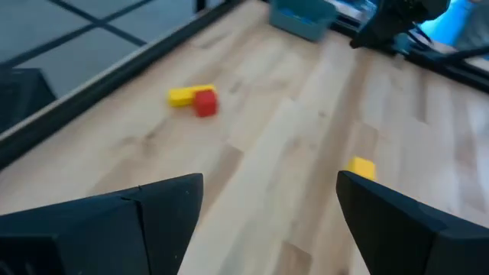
<question>How far should the jaws open to grab the red cube located at [206, 103]? A rough figure will do.</question>
<answer>4cm.</answer>
<question>I need the actual distance from the yellow block located at [361, 166] to the red cube located at [206, 103], not the on-screen one. A rough figure will do.</question>
<answer>24cm.</answer>
<question>From this vantage point, how far off is the red cube located at [206, 103]? A rough figure will do.</question>
<answer>36cm.</answer>
<question>What depth does the camera see the yellow block located at [361, 166] at? A rough figure will do.</question>
<answer>34cm.</answer>
